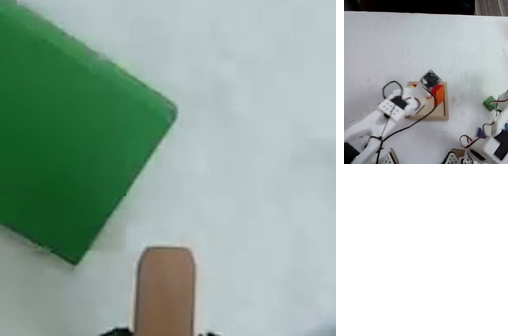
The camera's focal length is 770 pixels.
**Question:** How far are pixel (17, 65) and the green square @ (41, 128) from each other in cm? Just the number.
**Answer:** 1.1

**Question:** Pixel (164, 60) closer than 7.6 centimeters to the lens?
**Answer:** no

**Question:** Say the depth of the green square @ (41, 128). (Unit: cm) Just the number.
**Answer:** 13.5

